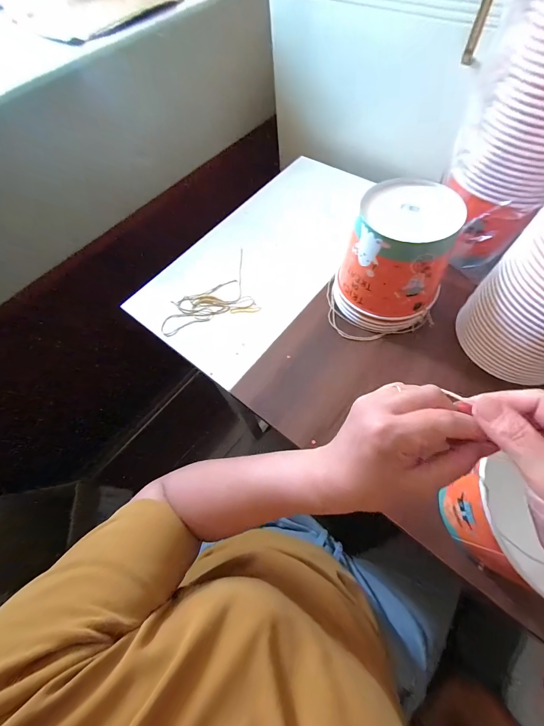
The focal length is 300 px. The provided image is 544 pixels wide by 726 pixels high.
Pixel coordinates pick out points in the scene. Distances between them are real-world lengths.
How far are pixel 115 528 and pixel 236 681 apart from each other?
0.476ft

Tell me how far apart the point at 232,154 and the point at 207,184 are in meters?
0.111

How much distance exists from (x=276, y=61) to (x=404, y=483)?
0.956m

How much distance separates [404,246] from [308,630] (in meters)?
0.401

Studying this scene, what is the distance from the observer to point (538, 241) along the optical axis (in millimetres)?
346

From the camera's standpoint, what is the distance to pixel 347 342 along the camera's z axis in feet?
1.594

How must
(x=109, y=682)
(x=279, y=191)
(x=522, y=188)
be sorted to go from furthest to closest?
(x=279, y=191), (x=522, y=188), (x=109, y=682)

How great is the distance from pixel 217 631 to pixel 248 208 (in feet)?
2.311

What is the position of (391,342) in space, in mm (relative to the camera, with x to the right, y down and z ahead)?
(198, -35, 489)

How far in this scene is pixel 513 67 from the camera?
32.9 cm

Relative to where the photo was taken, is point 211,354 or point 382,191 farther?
point 211,354

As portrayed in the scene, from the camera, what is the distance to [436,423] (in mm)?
185

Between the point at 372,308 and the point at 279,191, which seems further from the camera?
the point at 279,191

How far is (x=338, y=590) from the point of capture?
39.4 centimetres

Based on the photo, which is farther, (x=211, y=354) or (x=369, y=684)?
(x=211, y=354)

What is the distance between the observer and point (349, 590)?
40.8cm

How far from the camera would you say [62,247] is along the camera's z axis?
0.633 m

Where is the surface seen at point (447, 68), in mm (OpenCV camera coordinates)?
(385, -650, 636)

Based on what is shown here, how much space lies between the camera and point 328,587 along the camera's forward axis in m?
0.389

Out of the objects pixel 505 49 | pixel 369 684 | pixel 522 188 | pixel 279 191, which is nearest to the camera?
pixel 369 684

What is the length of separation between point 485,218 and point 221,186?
740 millimetres

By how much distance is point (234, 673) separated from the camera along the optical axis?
19.2 cm

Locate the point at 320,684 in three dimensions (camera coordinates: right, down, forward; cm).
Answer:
(3.4, 22.4, 21.3)
